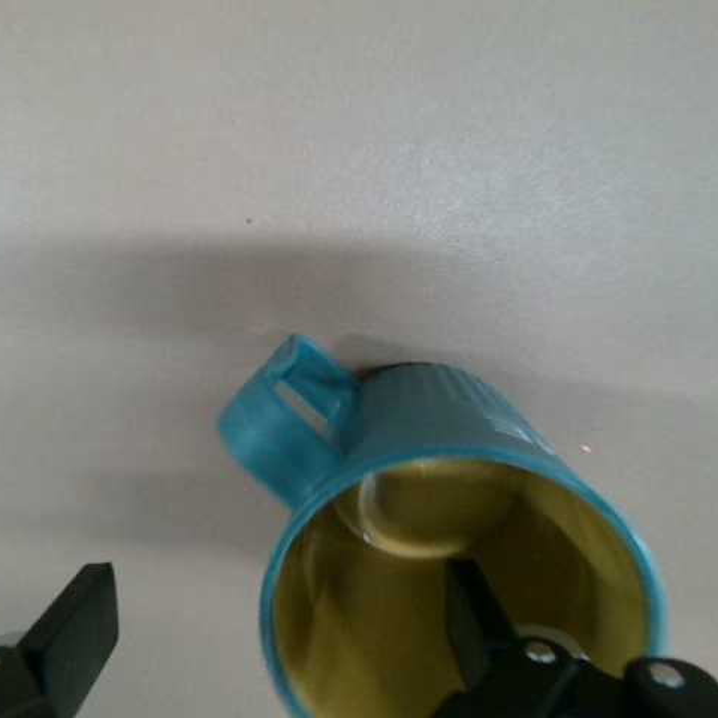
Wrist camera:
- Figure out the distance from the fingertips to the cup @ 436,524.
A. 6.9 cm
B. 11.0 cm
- A
